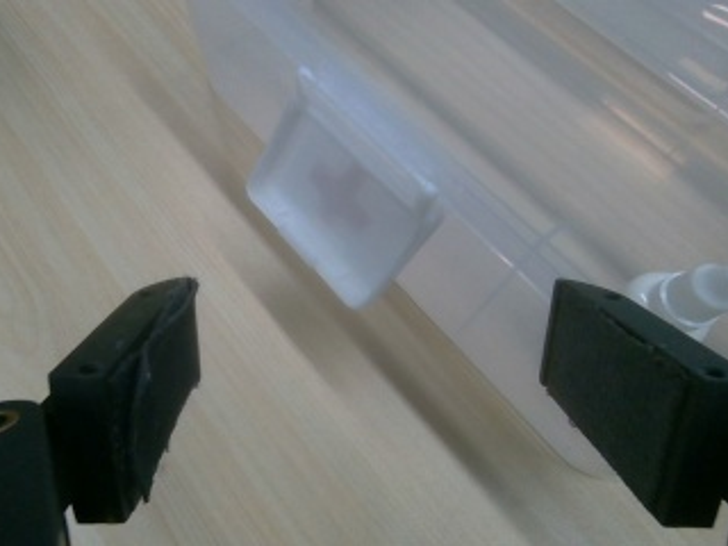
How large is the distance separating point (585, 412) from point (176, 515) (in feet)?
0.551

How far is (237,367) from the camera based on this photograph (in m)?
0.216

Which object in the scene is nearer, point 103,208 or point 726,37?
point 103,208

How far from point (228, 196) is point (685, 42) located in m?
0.291

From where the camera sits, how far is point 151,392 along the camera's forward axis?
0.072m

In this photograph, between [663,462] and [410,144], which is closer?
[663,462]

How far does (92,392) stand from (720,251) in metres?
0.293

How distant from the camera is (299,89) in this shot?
0.164m

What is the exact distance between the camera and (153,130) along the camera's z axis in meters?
0.261

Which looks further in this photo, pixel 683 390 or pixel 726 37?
pixel 726 37

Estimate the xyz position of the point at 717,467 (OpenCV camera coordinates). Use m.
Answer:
(0.048, 0.027, 0.071)

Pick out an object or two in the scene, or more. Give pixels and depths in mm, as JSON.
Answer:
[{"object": "small white bottle", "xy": [692, 299], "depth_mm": 168}, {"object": "latch", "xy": [344, 214], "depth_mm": 178}]

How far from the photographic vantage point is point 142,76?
0.903 ft

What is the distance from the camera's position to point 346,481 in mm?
202

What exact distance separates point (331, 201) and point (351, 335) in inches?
2.83

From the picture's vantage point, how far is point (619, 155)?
27.9 cm

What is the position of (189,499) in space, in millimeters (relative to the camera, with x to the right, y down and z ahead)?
(-70, 91, 194)

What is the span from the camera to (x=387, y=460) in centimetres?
20.7
